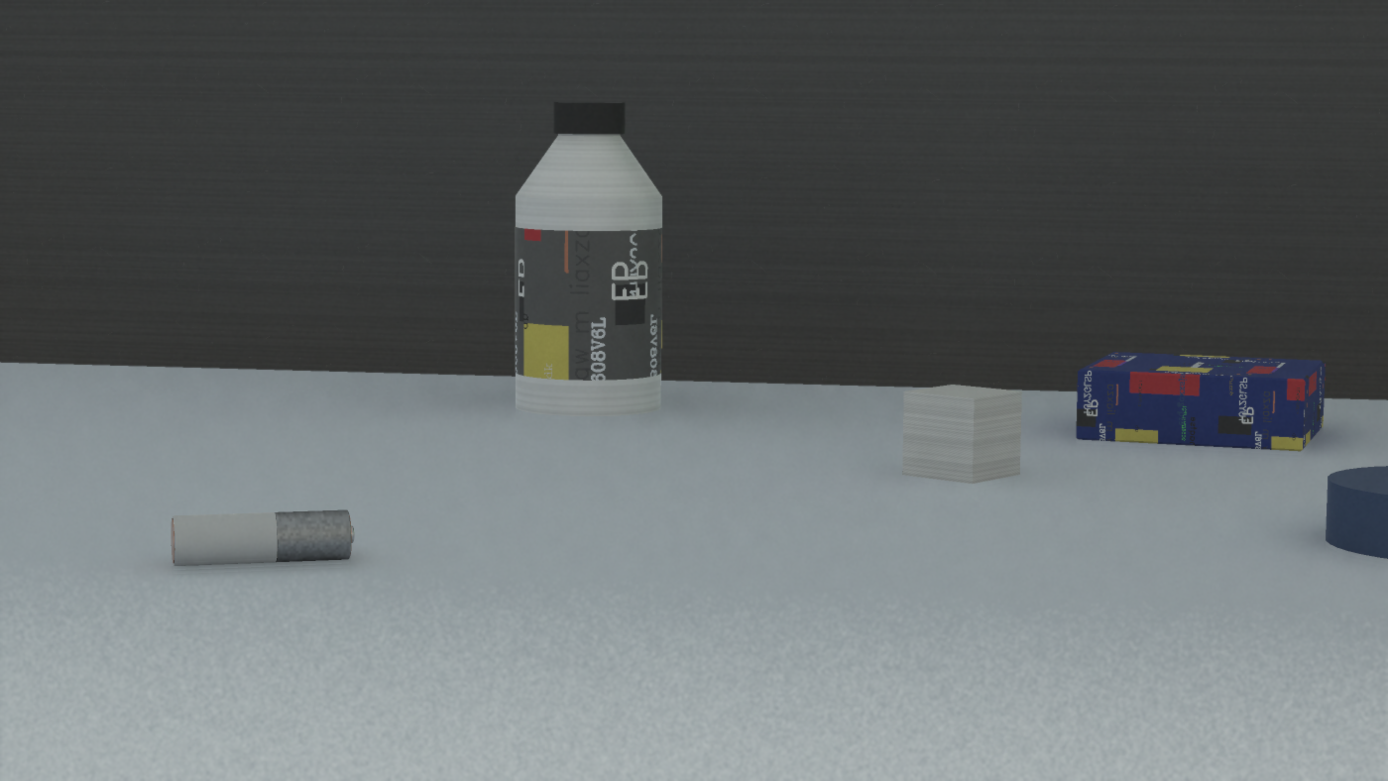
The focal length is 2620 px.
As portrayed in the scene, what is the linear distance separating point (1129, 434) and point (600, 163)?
245mm

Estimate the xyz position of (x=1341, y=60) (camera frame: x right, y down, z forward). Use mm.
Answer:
(318, -162, 1288)

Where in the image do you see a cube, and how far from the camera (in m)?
(962,433), 0.911 m

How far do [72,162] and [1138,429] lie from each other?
64.9 centimetres

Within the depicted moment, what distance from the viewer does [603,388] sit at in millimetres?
1084

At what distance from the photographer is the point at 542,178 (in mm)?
1087

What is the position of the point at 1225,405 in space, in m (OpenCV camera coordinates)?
(0.204, 0.006, 1.005)

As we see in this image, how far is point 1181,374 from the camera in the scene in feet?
3.314

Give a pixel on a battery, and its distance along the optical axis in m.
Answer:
(261, 537), 0.743 m

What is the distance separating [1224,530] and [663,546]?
0.586ft

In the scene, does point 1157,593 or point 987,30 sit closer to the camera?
point 1157,593

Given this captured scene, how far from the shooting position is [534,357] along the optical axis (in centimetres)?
109.0

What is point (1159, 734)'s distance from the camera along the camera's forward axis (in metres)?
0.560

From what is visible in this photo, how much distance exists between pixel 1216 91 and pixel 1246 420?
1.117ft

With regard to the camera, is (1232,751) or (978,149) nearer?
(1232,751)

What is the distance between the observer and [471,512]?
0.840 meters

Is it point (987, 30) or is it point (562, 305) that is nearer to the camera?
point (562, 305)

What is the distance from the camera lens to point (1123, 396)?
1.018 m

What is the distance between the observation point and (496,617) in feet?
2.217
